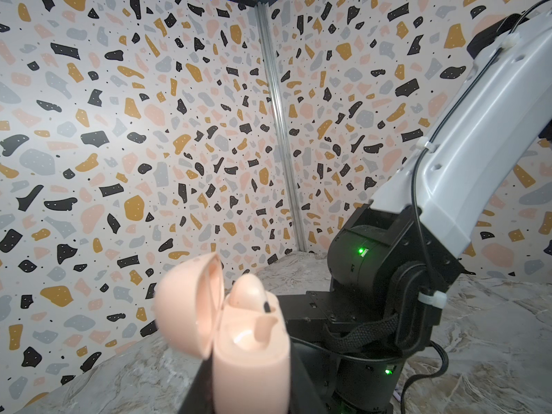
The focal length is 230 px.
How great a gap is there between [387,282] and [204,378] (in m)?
0.14

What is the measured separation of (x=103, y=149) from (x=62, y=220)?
7.46 inches

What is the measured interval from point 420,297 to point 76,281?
0.68m

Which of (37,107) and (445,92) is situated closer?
(37,107)

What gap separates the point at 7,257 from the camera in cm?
42.0

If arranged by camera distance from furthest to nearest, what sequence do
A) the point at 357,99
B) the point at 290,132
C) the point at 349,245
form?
the point at 290,132, the point at 357,99, the point at 349,245

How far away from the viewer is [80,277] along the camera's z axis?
1.668 ft

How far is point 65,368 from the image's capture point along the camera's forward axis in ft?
1.56

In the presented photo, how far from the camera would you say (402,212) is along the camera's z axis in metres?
0.18

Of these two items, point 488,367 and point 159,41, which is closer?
point 488,367

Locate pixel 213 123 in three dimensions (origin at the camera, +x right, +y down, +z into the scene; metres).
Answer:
(-0.219, -0.264, 0.788)

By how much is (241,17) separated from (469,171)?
97.2 centimetres

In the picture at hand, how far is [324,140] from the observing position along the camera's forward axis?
0.91 meters

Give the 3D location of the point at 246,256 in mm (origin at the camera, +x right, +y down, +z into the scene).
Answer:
(-119, 181, 875)

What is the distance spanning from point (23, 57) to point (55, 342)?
59.4 cm

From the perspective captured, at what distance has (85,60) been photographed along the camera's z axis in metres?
0.54

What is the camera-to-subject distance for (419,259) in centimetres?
17.1

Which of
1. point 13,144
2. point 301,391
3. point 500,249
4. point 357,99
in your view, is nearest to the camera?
point 301,391

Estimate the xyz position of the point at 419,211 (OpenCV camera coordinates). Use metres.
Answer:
(0.098, 0.003, 0.174)

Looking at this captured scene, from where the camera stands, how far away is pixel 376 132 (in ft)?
2.62

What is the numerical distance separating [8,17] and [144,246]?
538 mm

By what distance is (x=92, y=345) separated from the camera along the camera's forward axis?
1.699 feet

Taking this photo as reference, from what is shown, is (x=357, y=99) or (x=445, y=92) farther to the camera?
(x=357, y=99)
